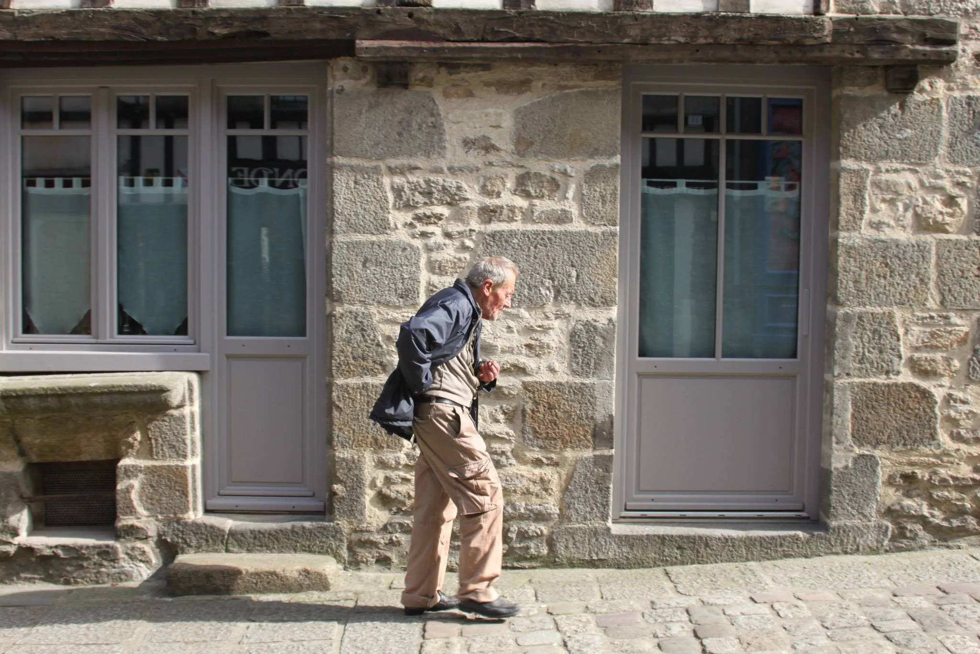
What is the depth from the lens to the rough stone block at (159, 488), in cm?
468.0
